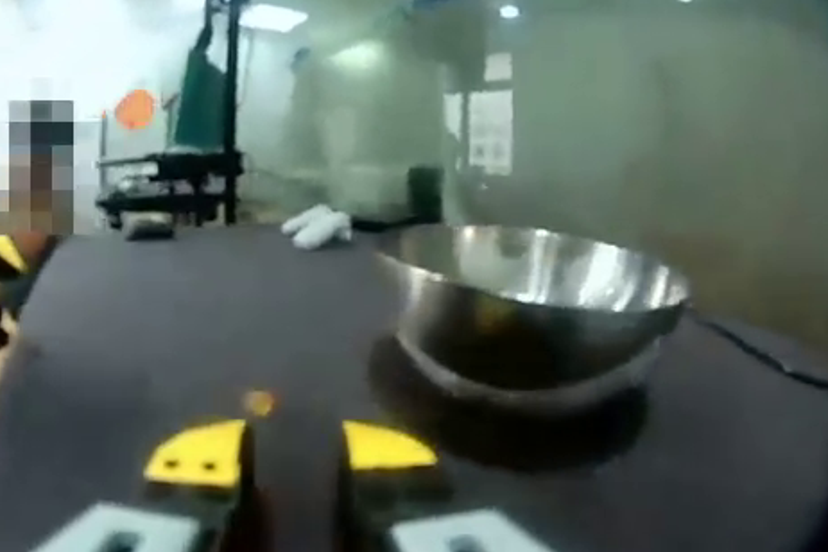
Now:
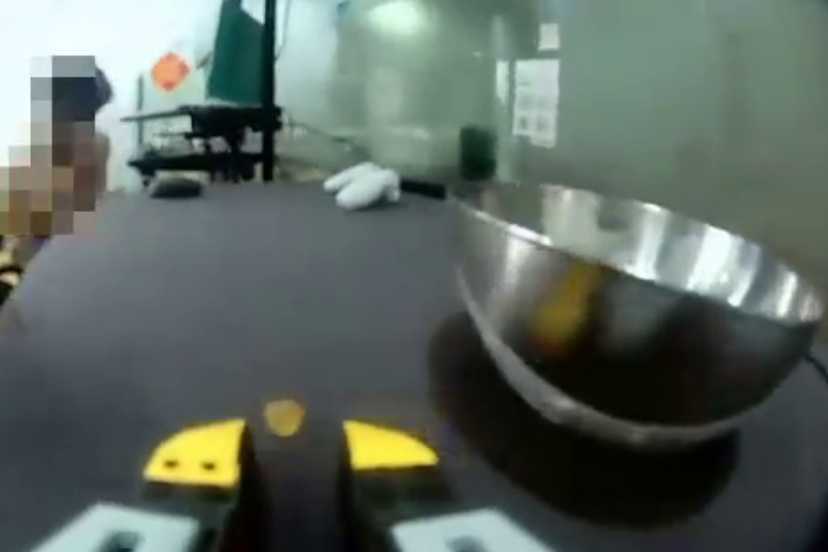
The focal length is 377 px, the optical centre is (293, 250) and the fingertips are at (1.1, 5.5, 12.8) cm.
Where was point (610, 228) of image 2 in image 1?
[510, 256]
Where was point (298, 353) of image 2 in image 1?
[268, 363]
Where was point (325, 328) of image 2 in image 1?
[288, 345]
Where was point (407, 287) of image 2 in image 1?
[355, 313]
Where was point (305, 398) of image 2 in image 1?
[276, 391]
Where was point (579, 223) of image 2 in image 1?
[482, 255]
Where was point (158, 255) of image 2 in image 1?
[142, 292]
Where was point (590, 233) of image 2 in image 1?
[493, 262]
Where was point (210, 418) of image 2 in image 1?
[210, 418]
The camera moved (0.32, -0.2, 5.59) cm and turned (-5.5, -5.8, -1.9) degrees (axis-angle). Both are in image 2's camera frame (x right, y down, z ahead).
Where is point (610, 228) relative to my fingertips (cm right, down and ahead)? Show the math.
Same point in image 1: (510, 256)
Lens distortion: too large to triangulate
Depth by eye ≈ 17.4 cm
Right of the camera ≈ 19.8 cm
Down from the camera ≈ -1.4 cm
Offset = (right, down, depth) − fingertips = (19.8, -1.4, 17.4) − (1.1, 5.5, 12.8) = (18.7, -6.9, 4.6) cm
Would the fingertips close on that exact spot? no
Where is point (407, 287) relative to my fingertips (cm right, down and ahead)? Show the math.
Same point in image 1: (355, 313)
Lens distortion: too large to triangulate
Depth by eye ≈ 27.9 cm
Right of the camera ≈ 8.7 cm
Down from the camera ≈ 2.8 cm
Offset = (right, down, depth) − fingertips = (8.7, 2.8, 27.9) − (1.1, 5.5, 12.8) = (7.6, -2.7, 15.1) cm
Would the fingertips close on that exact spot? no
